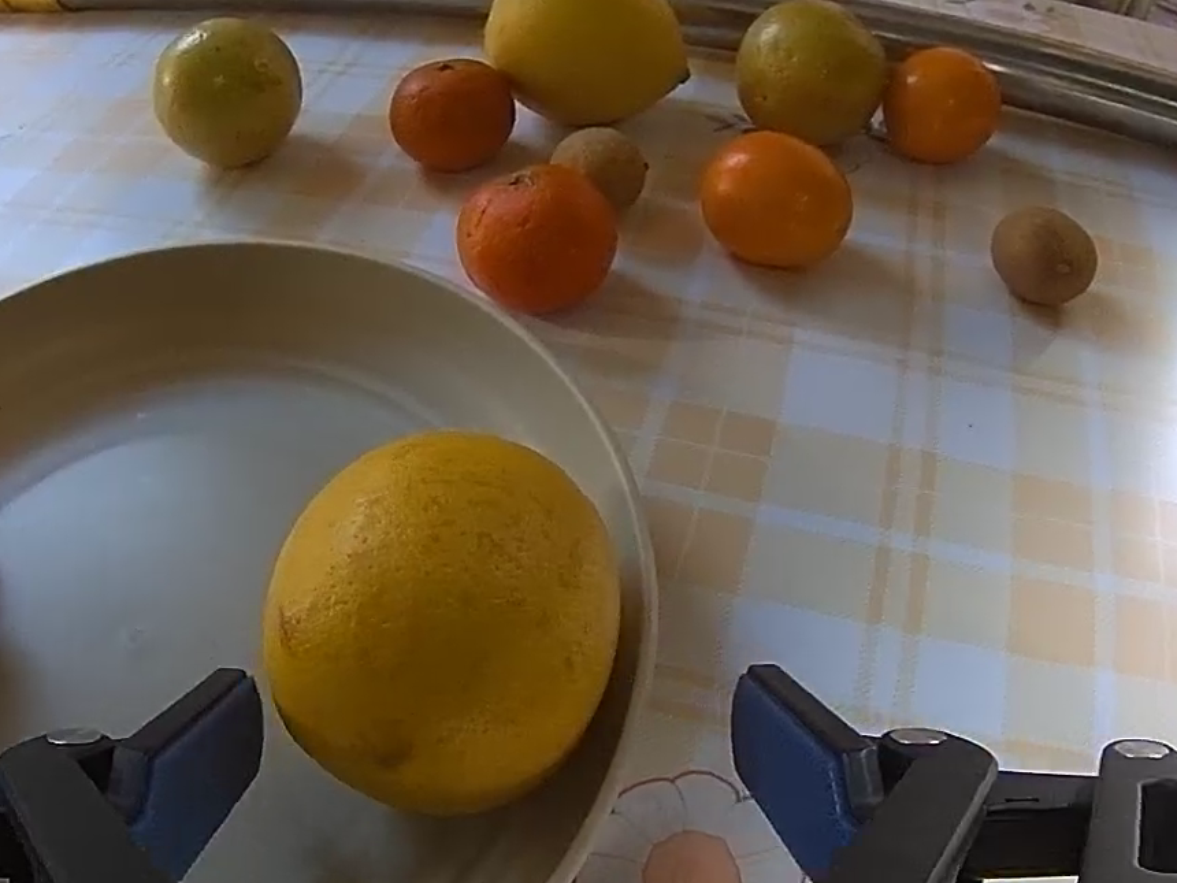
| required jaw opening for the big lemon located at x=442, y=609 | 5cm. |
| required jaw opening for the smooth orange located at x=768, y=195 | 4cm. |
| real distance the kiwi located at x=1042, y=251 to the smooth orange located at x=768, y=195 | 8cm. |
